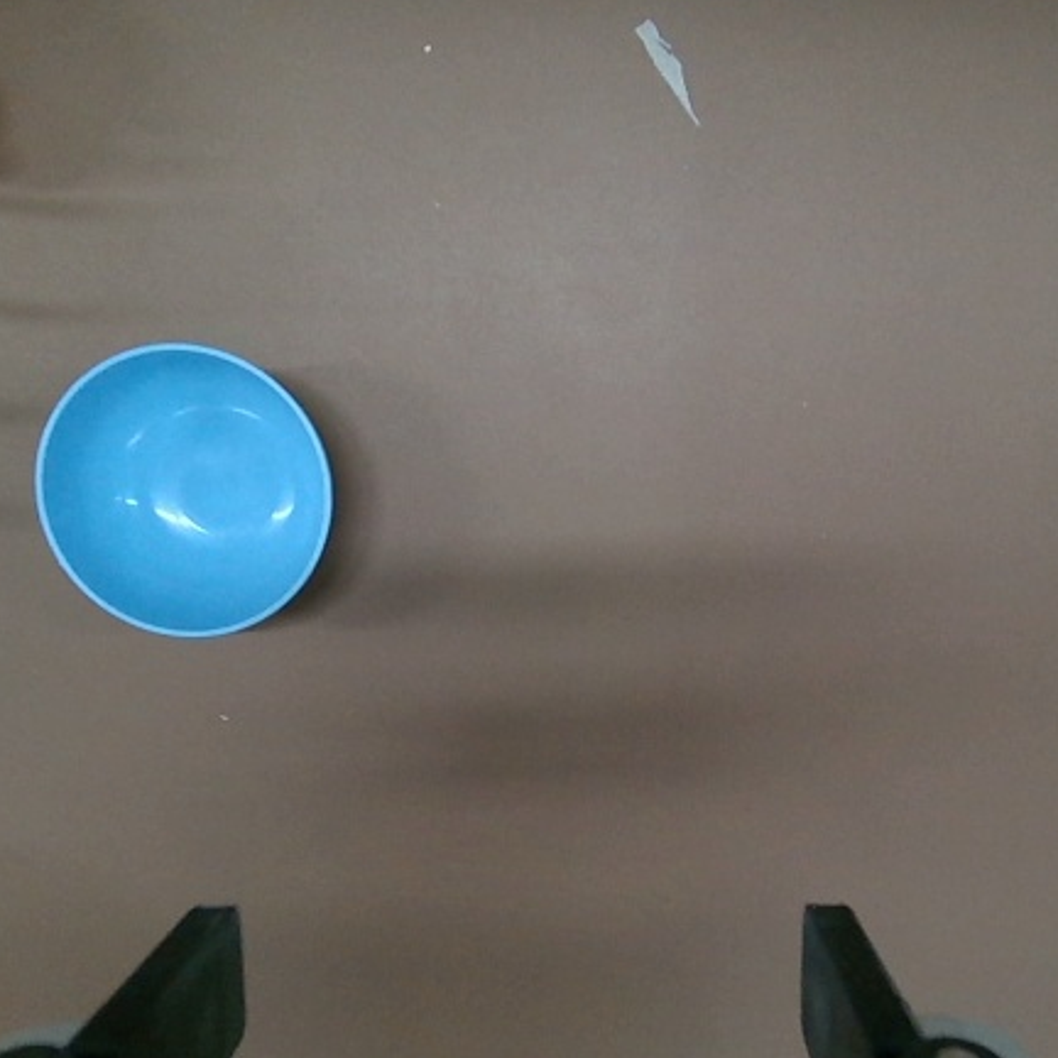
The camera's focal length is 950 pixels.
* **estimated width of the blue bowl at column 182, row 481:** 134 millimeters
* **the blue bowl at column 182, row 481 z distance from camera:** 471 millimeters
